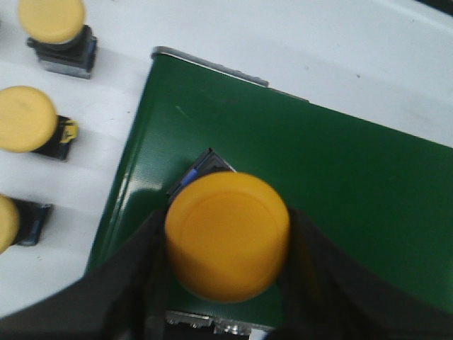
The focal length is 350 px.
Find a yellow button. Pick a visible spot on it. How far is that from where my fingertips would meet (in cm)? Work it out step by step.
Where the fingertips would meet: pixel (226, 254), depth ≈ 11.6 cm
Yellow button: pixel (227, 223), depth ≈ 10.4 cm
Forward = object depth − fingertip depth = 10.4 − 11.6 = -1.2 cm
Right of the fingertips ≈ 0.0 cm
Down from the fingertips ≈ -1.3 cm
Distance = √(forward² + right² + down²) = √((-1.2)² + 0.0² + (-1.3)²) = 1.8 cm
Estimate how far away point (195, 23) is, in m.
0.314
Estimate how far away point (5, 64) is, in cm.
27.1
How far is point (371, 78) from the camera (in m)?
0.351
